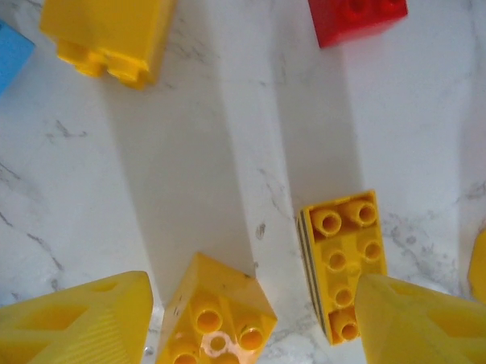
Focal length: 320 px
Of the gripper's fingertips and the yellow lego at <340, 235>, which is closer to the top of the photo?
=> the yellow lego at <340, 235>
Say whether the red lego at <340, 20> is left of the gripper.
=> no
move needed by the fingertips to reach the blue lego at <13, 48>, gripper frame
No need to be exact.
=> 8 cm left, 6 cm up, 5 cm forward
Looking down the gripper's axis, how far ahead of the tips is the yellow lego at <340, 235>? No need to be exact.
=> ~4 cm
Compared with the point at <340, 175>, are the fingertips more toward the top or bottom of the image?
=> bottom
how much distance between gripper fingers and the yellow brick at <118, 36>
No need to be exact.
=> ~9 cm
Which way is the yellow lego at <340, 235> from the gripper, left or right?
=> right
